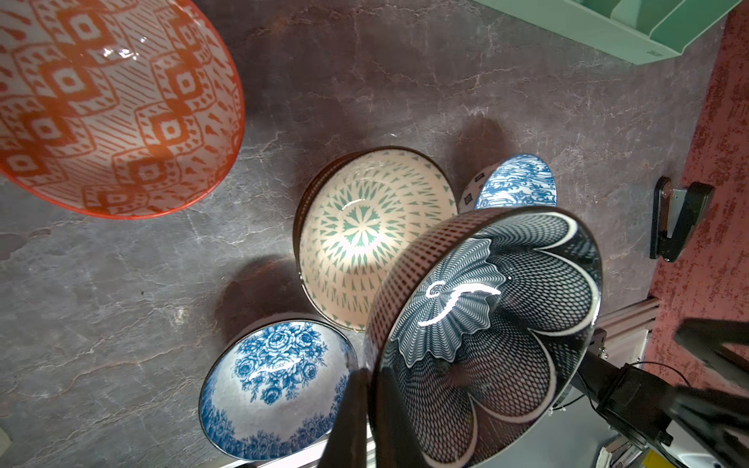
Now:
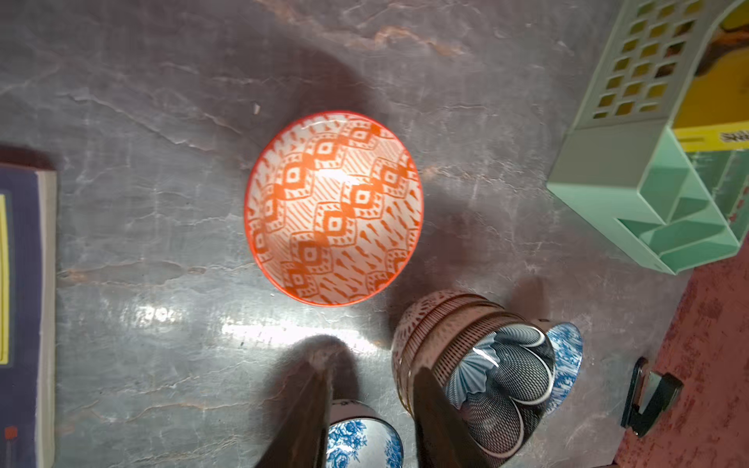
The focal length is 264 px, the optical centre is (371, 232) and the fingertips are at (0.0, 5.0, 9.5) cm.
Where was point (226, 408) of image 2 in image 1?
[162, 356]
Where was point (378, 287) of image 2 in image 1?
[218, 176]
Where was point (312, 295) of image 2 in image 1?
[134, 209]
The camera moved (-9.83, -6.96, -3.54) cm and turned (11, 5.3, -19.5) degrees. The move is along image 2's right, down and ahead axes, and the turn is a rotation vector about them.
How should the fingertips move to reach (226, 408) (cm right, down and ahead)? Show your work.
Match in image 1: (162, 356)
Lens distortion: small
Without the rotation = (162, 356) rotated by (-11, -5.3, 19.5) degrees = (50, 338)
Disparity in x = 50 − 226 = -176 px
Pixels from centre = 50 − 371 = -321 px
Depth = (focal length × move right − pixels from centre × move ahead) ÷ disparity = (264 × (-9.83) − (-321) × (-3.54)) ÷ (-176) = (-2595.12 − 1136.34) ÷ (-176) = -3731.46 ÷ (-176) = 21.2 cm
Right of the camera ≈ -11.7 cm
Down from the camera ≈ 13.4 cm
From the fingertips = (right, down, depth) − fingertips = (-11.7, 13.4, 21.2) − (0.0, 5.0, 9.5) = (-11.7, 8.4, 11.7) cm
Between the fingers? no
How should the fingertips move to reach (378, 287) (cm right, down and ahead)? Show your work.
Match in image 1: (218, 176)
Lens distortion: small
Without the rotation = (218, 176) rotated by (-11, -5.3, 19.5) degrees = (211, 173)
Disparity in x = 211 − 378 = -167 px
Pixels from centre = 211 − 371 = -160 px
Depth = (focal length × move right − pixels from centre × move ahead) ÷ disparity = (264 × (-9.83) − (-160) × (-3.54)) ÷ (-167) = (-2595.12 − 566.4) ÷ (-167) = -3161.52 ÷ (-167) = 18.9 cm
Right of the camera ≈ 0.5 cm
Down from the camera ≈ 3.7 cm
From the fingertips = (right, down, depth) − fingertips = (0.5, 3.7, 18.9) − (0.0, 5.0, 9.5) = (0.5, -1.3, 9.4) cm
Between the fingers? no
